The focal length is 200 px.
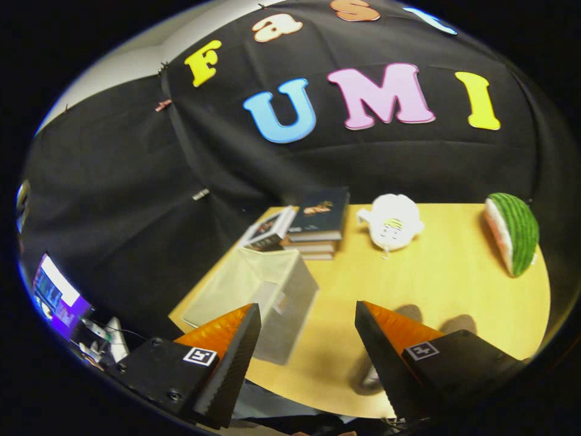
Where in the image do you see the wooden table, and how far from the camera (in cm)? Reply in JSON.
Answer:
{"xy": [448, 291], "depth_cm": 31.3}

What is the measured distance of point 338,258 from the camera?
1.878 feet

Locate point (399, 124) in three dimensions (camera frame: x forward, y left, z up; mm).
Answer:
(594, -400, 417)

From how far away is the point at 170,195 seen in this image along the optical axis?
1044mm

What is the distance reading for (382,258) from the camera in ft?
1.634

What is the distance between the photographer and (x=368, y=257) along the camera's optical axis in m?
0.526

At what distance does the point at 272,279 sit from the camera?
55.2cm

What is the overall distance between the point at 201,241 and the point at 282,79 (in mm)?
1109

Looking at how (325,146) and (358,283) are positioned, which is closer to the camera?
(358,283)

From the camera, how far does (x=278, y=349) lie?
0.311 meters

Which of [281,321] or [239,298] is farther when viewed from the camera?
[239,298]

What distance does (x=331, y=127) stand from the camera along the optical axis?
724mm

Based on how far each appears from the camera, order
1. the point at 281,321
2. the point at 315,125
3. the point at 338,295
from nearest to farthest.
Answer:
the point at 281,321
the point at 338,295
the point at 315,125

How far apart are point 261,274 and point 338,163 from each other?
59.8 cm

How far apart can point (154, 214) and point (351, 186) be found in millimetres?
1065

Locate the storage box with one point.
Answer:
(273, 291)

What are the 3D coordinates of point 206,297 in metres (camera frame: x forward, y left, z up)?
(0.429, 0.214, -0.222)

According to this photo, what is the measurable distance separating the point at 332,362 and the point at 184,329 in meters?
0.507

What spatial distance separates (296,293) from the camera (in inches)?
15.09
